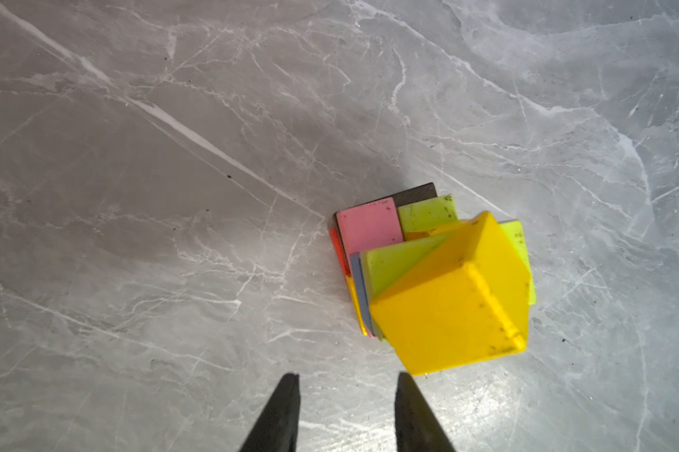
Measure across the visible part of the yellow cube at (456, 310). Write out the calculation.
Actual span ≈ 5.3 cm
Endpoints: (395, 350), (526, 265)
Span in the image = √((526 - 395)² + (350 - 265)²) = 156 px
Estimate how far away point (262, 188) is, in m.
0.195
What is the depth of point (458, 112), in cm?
21.6
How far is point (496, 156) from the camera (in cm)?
21.7
